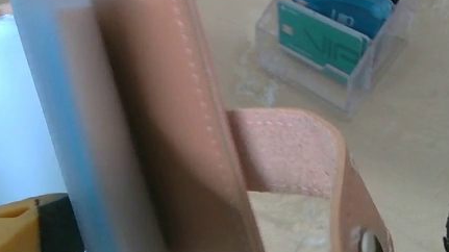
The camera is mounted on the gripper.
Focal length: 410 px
With pixel x growing to the right, is the blue card located at x=352, y=5's x-coordinate smaller or larger than the gripper's in the camera image?
=> Larger
Scanning the image from right to left, would you reach the teal card located at x=329, y=46 before or after the gripper?
=> Before
If detections are sorted by top-left-origin y in ascending order, which comes first, the teal card located at x=329, y=46 or the blue card located at x=352, y=5?
=> The blue card
With pixel rows counted downward from the top edge, which has the smaller row number, the teal card located at x=329, y=46 or the blue card located at x=352, y=5?
=> The blue card
